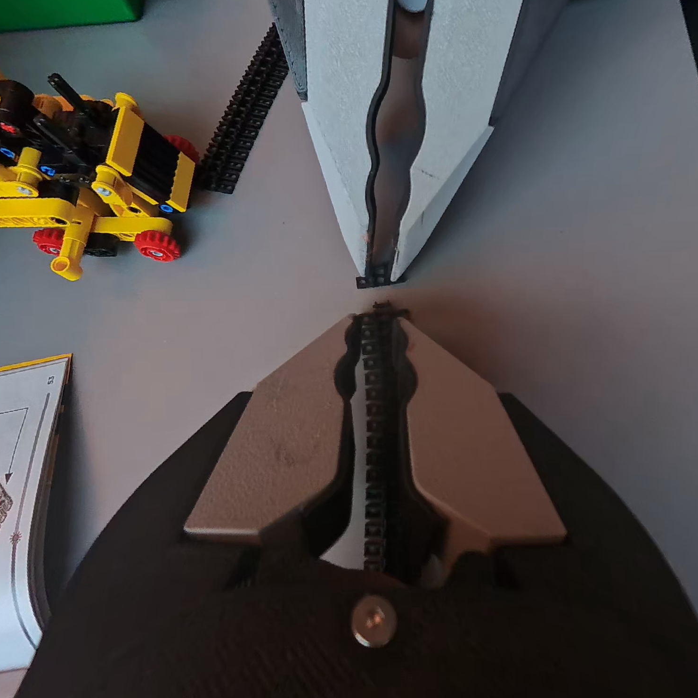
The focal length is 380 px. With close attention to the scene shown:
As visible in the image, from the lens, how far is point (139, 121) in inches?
6.06

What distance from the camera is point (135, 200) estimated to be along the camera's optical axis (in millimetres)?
168

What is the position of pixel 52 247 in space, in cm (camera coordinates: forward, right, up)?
(18.0, -12.9, 4.4)

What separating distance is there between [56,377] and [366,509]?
0.475 ft

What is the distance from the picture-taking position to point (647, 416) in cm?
13.4

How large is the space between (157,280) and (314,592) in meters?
0.17

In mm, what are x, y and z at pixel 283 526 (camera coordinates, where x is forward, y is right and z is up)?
(66, -11, -31)

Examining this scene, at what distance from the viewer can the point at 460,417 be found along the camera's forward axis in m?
0.09

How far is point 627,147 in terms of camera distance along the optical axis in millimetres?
162

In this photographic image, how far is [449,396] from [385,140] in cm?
14.4

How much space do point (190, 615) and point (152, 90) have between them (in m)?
0.25

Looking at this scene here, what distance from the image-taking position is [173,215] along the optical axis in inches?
7.53

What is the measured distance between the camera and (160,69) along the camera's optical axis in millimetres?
216

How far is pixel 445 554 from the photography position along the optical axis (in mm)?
70

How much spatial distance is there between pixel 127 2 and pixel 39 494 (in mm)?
249

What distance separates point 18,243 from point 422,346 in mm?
210

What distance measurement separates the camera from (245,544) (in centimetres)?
6.4

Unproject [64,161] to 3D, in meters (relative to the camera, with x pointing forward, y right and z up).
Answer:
(0.150, -0.103, 0.069)
